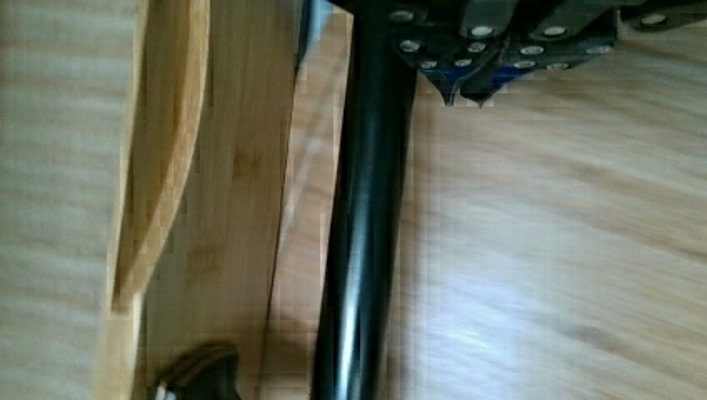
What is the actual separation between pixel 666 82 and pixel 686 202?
0.046 metres

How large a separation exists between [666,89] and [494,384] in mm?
132

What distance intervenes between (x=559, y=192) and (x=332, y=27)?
4.54 inches

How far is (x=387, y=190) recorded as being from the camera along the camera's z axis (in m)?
0.197

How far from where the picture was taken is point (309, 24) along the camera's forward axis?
0.220 metres

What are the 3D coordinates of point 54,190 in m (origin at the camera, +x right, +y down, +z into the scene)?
(-0.142, -0.002, 0.239)

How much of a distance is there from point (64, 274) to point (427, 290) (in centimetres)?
16.5

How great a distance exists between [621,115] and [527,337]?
94mm

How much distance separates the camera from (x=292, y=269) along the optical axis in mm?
219

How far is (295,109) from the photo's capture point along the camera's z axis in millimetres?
222

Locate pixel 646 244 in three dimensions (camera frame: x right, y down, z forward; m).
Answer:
(0.108, 0.019, 0.196)

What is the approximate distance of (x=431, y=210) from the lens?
214 millimetres

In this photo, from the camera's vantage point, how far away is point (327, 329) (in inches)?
7.92

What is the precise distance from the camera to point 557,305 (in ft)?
0.665

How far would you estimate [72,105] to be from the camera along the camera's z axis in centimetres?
23.9

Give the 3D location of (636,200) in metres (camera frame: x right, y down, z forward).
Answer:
(0.105, 0.002, 0.198)

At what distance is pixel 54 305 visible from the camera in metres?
0.237

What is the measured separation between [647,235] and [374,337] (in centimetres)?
11.1
